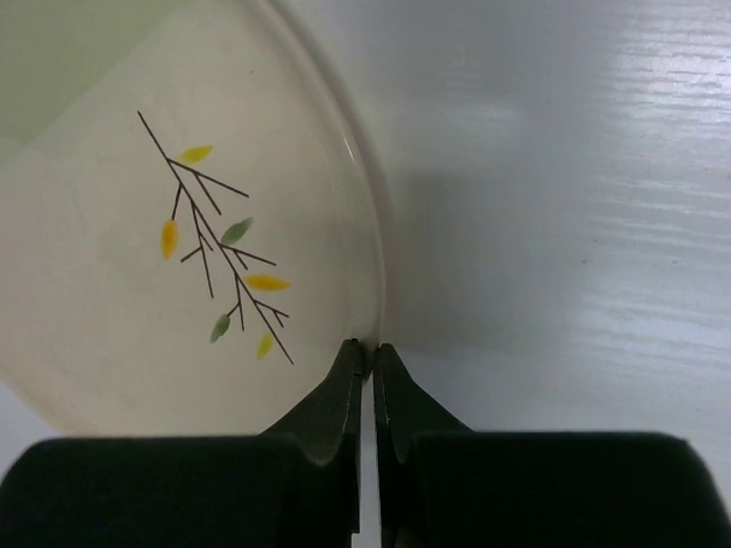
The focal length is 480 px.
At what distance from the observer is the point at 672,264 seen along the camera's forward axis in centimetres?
11.7

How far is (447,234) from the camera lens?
133 millimetres

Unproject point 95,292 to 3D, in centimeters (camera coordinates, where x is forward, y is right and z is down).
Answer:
(17.8, -10.0, 0.7)

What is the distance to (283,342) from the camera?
158mm

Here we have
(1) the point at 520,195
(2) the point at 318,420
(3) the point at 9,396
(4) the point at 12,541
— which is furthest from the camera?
(3) the point at 9,396

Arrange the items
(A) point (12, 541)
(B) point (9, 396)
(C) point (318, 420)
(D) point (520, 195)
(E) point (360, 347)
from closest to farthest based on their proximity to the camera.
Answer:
(A) point (12, 541), (C) point (318, 420), (D) point (520, 195), (E) point (360, 347), (B) point (9, 396)

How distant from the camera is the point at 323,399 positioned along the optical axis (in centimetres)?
9.7

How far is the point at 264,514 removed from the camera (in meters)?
0.031

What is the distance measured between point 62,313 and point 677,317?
0.214 metres

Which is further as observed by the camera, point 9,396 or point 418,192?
point 9,396

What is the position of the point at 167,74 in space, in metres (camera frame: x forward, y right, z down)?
(0.136, -0.056, -0.057)

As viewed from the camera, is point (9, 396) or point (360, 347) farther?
point (9, 396)

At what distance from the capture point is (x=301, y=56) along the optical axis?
12.6 cm

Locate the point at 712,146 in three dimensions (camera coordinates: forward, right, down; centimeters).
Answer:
(10.5, 7.9, -2.9)

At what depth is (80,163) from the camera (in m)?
0.157

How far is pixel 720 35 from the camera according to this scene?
98 mm

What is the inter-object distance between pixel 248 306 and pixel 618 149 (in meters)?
0.116

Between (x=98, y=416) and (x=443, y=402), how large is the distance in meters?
0.153

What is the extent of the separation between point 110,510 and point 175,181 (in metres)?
0.132

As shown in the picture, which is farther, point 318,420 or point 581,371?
point 581,371

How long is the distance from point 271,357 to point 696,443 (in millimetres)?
132

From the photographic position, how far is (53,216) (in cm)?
17.0

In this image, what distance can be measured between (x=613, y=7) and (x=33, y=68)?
6.52 inches
